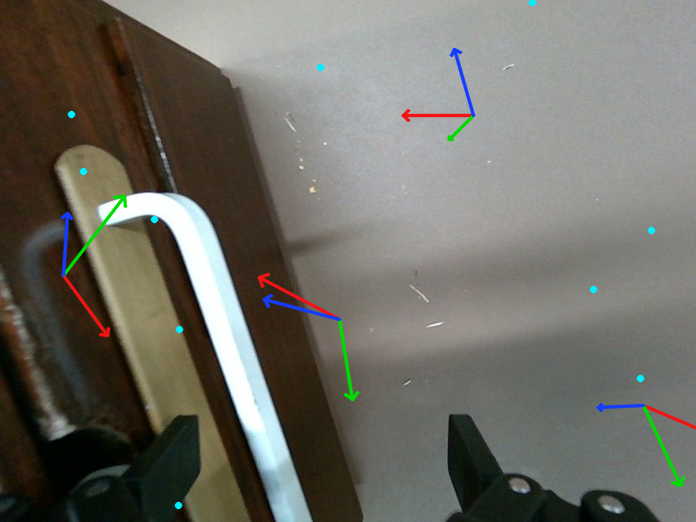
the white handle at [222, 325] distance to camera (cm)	14
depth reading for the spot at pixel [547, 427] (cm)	29
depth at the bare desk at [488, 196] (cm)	27
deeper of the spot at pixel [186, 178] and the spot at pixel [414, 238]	spot at pixel [414, 238]
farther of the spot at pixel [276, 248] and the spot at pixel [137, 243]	spot at pixel [276, 248]
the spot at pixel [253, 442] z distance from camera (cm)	15
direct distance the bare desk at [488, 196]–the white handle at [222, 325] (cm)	19
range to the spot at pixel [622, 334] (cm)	27
